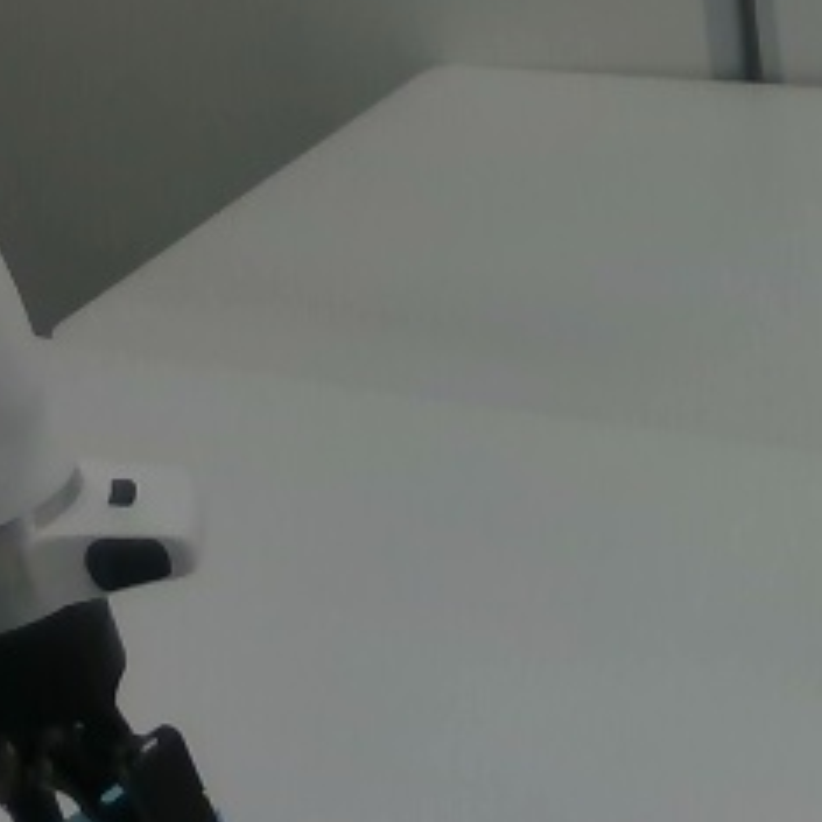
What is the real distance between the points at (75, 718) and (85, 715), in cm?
0.5
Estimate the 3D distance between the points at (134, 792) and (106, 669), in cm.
5.4
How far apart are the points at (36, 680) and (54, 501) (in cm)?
8.0
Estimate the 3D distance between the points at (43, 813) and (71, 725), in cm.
11.0
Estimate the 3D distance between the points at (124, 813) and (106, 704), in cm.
5.1
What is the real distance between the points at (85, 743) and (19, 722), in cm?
3.0
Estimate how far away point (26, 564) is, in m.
0.852
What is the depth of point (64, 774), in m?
0.919
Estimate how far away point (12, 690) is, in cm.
88.4
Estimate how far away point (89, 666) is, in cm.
89.9
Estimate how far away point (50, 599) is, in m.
0.867
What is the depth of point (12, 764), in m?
0.939
